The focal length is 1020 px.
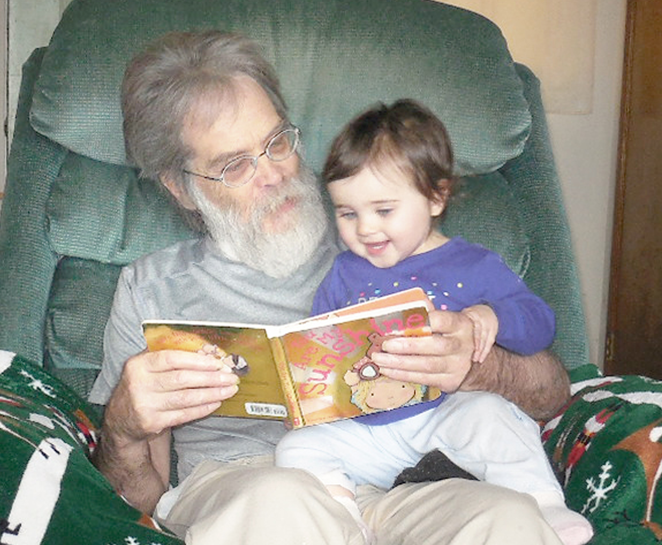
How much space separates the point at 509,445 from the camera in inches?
55.3

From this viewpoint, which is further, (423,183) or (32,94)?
(32,94)

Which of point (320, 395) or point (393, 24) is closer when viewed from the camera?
point (320, 395)

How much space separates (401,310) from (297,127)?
0.59m

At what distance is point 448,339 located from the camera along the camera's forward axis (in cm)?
137

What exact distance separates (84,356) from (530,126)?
0.94 metres

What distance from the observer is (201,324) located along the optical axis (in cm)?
129

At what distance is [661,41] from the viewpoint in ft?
11.3

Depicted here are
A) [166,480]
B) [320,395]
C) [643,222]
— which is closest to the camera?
[320,395]

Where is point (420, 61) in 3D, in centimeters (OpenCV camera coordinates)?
(17, -40, 192)

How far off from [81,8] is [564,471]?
1.22m

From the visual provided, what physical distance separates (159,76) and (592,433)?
91 cm

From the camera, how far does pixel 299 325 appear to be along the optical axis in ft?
4.15

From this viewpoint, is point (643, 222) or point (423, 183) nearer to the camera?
point (423, 183)

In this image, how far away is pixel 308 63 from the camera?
75.7 inches

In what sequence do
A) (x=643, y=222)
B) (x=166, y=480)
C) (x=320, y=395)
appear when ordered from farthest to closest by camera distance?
(x=643, y=222), (x=166, y=480), (x=320, y=395)

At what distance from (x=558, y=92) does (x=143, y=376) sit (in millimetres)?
2680

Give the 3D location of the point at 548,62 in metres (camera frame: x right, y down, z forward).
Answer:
(0.79, -0.76, 3.69)

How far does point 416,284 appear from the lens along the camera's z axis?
62.0 inches

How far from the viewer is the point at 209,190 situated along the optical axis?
1.70m

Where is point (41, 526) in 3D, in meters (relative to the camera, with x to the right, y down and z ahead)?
(-0.34, 0.30, 1.21)

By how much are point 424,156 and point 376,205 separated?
108 millimetres

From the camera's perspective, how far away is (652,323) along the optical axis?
358 cm
